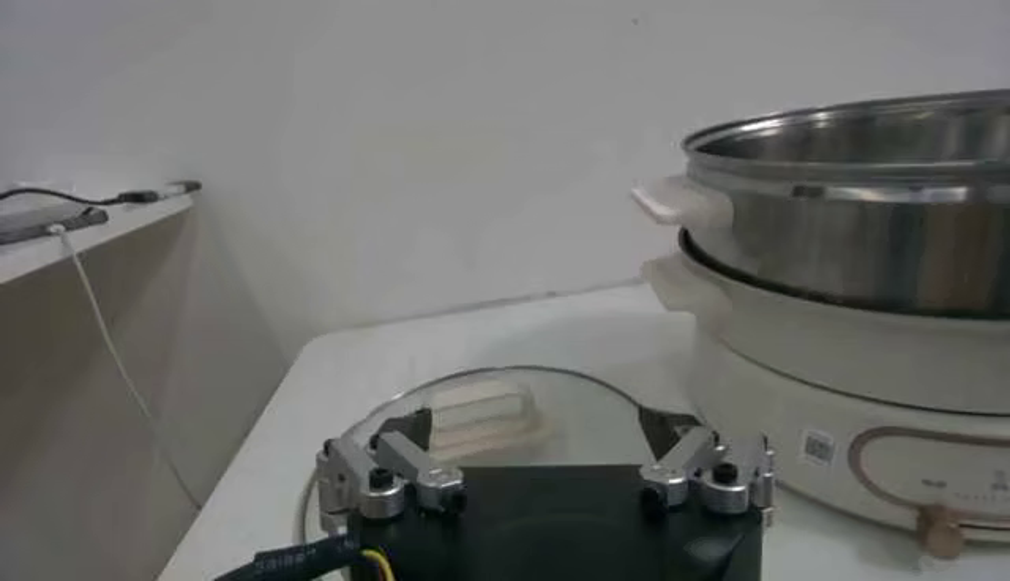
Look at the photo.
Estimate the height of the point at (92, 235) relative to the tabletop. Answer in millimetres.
Measured up from the tabletop, the point at (92, 235) is at 206 mm.
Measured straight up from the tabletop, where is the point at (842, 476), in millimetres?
Measured up from the tabletop, the point at (842, 476) is at 40 mm.
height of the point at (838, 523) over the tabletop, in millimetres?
The point at (838, 523) is 0 mm above the tabletop.
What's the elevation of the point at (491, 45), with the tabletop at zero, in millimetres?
Relative to the tabletop, the height of the point at (491, 45) is 320 mm.
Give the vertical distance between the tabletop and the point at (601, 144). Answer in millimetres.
The point at (601, 144) is 190 mm above the tabletop.
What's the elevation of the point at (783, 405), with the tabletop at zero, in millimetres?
Relative to the tabletop, the height of the point at (783, 405) is 72 mm.
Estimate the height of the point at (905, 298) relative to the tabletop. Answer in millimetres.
Measured up from the tabletop, the point at (905, 298) is at 154 mm.
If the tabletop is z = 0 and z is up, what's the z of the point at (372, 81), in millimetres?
Measured up from the tabletop, the point at (372, 81) is at 303 mm.
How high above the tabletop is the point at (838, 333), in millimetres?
Relative to the tabletop, the height of the point at (838, 333) is 128 mm.
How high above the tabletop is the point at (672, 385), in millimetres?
Measured up from the tabletop, the point at (672, 385) is at 0 mm.
